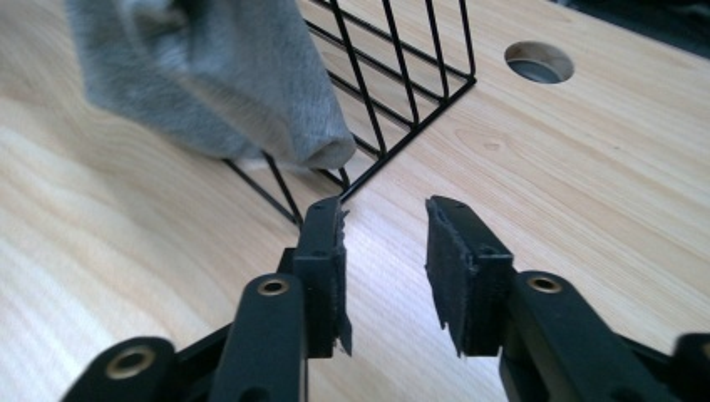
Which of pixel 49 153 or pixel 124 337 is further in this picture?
pixel 49 153

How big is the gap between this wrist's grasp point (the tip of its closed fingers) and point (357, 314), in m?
0.07

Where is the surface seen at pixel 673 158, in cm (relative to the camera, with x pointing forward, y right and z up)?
(21.6, 19.2, 2.6)

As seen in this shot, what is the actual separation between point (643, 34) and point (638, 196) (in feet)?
5.39

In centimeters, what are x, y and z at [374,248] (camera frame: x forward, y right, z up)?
(18.0, 1.0, -2.3)

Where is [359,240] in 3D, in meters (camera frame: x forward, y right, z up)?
(0.182, 0.003, -0.019)

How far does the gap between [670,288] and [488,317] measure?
156mm

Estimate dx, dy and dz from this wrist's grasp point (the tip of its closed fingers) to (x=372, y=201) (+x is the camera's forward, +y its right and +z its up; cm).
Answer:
(8.3, 0.1, 0.8)

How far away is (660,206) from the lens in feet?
0.65

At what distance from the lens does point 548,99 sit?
242mm

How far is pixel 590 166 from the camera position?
0.21m

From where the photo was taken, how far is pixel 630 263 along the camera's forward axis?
0.18m

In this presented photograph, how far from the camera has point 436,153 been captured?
21.5 cm

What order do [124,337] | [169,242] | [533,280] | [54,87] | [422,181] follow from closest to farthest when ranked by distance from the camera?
[533,280] < [124,337] < [169,242] < [422,181] < [54,87]

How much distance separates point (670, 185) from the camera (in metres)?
0.20

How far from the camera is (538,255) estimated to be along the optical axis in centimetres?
17.9

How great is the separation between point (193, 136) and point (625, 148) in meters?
0.25

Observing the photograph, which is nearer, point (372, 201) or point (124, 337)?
point (124, 337)

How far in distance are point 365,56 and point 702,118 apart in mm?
224

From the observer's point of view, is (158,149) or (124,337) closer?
(124,337)

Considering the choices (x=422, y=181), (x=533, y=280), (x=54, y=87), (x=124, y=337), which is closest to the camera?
(x=533, y=280)

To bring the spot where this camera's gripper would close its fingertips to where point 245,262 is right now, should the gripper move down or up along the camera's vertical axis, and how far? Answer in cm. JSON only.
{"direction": "down", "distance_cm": 2.1}

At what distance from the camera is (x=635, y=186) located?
0.669 feet

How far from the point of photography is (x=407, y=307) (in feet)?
0.54

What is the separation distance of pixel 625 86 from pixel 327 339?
0.926 ft

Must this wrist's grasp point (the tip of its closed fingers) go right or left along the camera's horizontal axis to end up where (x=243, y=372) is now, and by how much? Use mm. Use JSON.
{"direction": "left", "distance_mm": 24}

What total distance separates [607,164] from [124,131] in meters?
0.29
